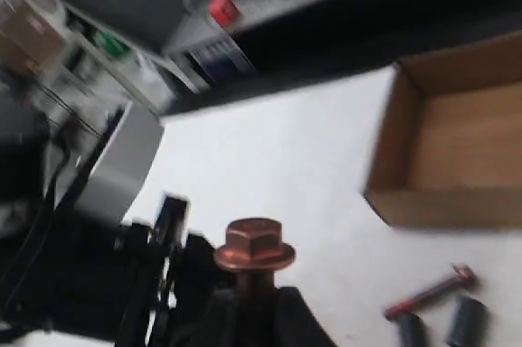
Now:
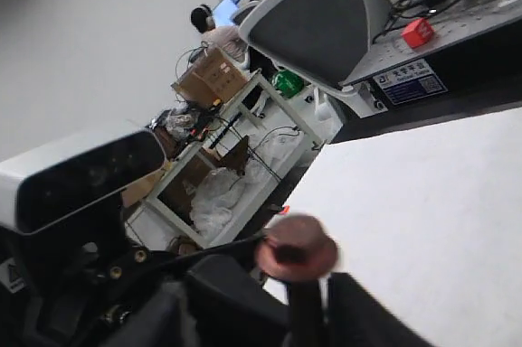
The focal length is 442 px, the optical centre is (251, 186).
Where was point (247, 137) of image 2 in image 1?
[73, 104]
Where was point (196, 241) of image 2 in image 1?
hidden
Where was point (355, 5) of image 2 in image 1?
out of view
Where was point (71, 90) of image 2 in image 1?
out of view
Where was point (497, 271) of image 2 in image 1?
[284, 228]
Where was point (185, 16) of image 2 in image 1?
out of view
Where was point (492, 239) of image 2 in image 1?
[281, 201]
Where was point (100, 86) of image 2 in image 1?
out of view
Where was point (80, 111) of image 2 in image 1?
out of view
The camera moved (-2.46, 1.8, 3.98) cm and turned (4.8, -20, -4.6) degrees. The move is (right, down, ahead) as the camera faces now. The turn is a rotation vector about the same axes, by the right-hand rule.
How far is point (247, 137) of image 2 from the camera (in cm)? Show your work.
Match in image 1: (73, 104)
Lens distortion: small
Corrected for the turn = (73, 104) rotated by (-4.8, 20, 4.6) degrees = (242, 140)
Shift in x = 242 − 247 = -5 px, too small to triangulate
Depth by eye ≈ 301.0 cm
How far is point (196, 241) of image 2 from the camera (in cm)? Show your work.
Match in image 1: hidden, so can't triangulate
Depth by eye ≈ 244.9 cm
